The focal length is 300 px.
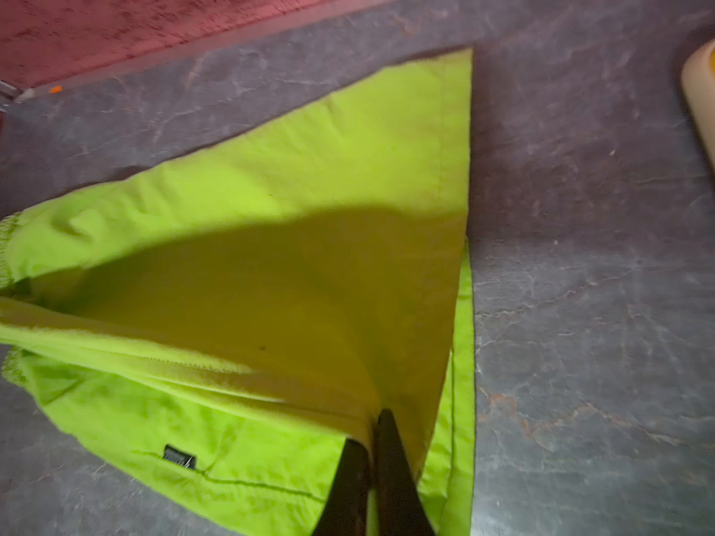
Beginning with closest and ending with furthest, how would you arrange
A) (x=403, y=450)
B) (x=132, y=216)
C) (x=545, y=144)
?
(x=403, y=450) → (x=545, y=144) → (x=132, y=216)

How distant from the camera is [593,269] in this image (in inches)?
7.11

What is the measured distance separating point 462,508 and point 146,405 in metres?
0.268

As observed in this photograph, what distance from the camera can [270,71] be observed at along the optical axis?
299mm

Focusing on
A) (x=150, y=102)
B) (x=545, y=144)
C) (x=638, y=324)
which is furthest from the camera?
(x=150, y=102)

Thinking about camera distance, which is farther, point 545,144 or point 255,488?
point 255,488

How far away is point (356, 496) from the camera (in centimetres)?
6.5

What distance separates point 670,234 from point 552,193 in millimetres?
65

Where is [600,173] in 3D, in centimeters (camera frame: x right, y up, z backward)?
(15.4, 5.6, -18.4)

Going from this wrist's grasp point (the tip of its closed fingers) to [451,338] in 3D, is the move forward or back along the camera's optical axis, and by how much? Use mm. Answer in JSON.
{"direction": "forward", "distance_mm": 86}

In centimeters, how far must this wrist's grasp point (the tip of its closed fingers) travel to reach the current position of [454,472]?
13.7

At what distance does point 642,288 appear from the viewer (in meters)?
0.170

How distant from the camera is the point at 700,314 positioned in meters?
0.160

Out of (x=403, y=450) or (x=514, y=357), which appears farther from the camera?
(x=514, y=357)

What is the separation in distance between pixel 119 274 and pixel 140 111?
19.8 centimetres

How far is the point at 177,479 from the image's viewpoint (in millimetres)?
270

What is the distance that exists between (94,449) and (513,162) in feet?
1.491

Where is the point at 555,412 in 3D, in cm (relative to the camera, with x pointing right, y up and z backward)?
(12.1, -8.2, -18.1)

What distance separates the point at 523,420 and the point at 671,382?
0.080 m

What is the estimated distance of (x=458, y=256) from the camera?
0.202 metres

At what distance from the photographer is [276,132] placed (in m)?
0.274

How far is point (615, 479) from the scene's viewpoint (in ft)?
0.548

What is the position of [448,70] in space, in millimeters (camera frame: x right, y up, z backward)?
(70, 142, -226)

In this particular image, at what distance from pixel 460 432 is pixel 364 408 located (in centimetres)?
13.4

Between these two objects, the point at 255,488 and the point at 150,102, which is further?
the point at 150,102

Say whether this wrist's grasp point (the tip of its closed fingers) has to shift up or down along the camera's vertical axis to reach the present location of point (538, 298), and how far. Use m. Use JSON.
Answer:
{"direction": "up", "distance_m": 0.030}

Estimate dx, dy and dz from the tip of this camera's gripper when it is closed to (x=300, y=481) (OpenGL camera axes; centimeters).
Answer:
(-4.4, -9.8, -13.1)
